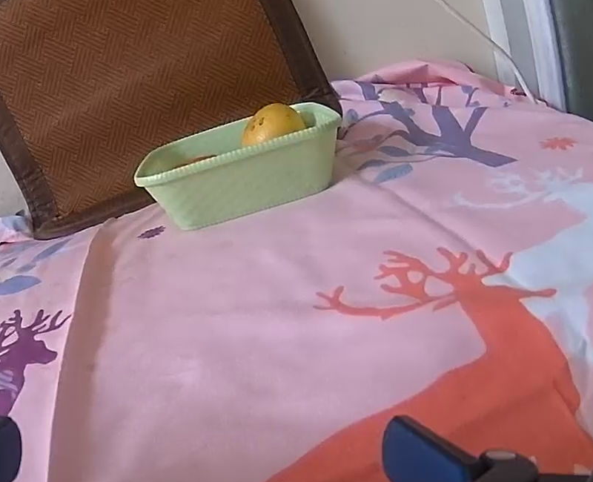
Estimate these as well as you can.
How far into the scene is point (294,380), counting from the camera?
~24.4cm
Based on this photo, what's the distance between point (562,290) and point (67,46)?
~55.9cm
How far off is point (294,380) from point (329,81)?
~47.1cm
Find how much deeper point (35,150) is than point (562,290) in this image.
~36.0cm
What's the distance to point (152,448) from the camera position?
~22.2cm
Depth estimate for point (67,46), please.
~56.9cm
